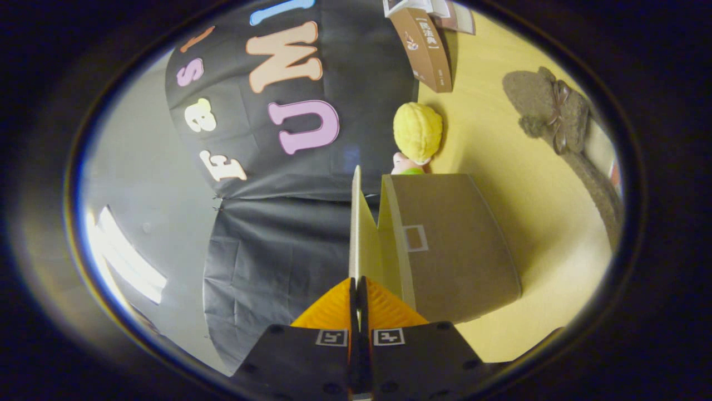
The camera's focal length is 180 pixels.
> Can you tell how far the spot at pixel (225, 291) is from the camera?
around 29.4 in
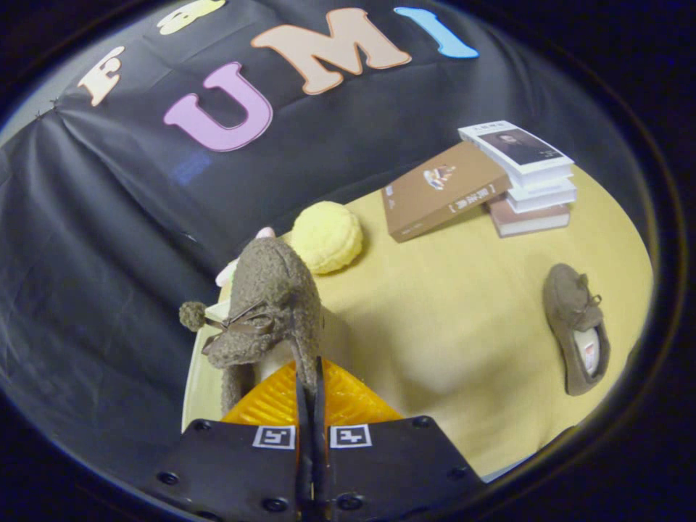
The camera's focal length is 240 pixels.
> Can you tell how far the yellow ball at (325, 235) is from the camera?
around 17.5 in
